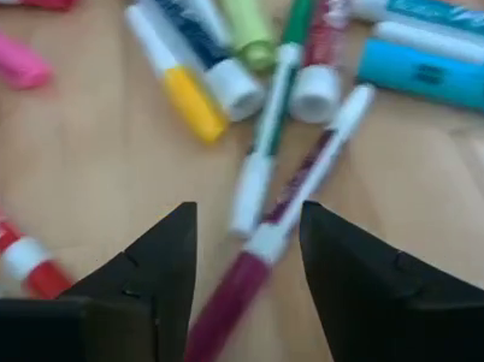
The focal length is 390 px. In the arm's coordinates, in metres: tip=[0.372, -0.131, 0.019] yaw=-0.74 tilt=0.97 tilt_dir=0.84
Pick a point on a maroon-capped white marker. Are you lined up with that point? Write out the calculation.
Maroon-capped white marker: at (231, 288)
Going straight down, the gripper lands at: (248, 249)
Gap right in the picture ~ -0.006 m
Gap up in the picture ~ -0.012 m
Picture right, in the arm's axes = (cos(yaw), sin(yaw)) = (cos(-0.74), sin(-0.74)) = (0.738, -0.674)
Picture up, in the arm's axes = (-sin(yaw), cos(yaw)) = (0.674, 0.738)
Move = gap right * picture right + gap up * picture up = -0.006 * (0.738, -0.674) + (-0.012) * (0.674, 0.738) = (-0.013, -0.005) m
New position = tip + move = (0.372, -0.131) + (-0.013, -0.005) = (0.359, -0.136) m
Length of the move = sqrt((-0.013)**2 + (-0.005)**2) = 0.014 m
Lined up (within 0.02 m)? 0.014 < 0.02, so yes
